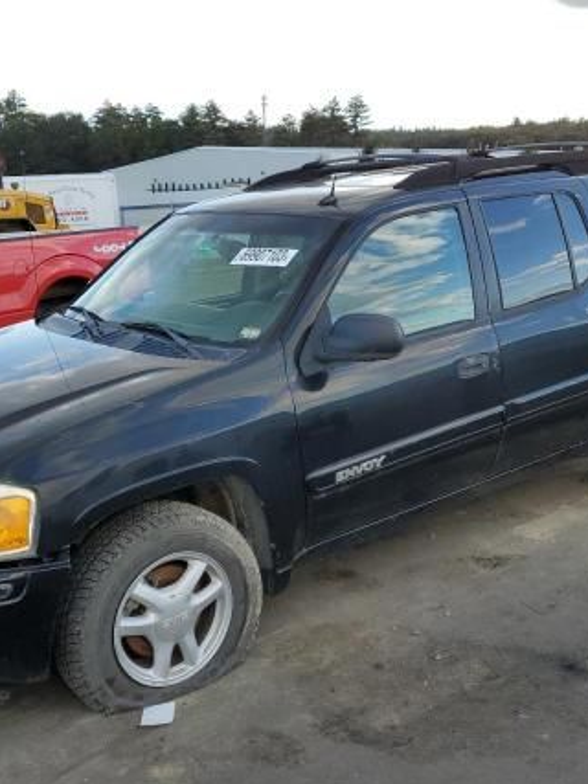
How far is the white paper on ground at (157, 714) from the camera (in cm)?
327.5
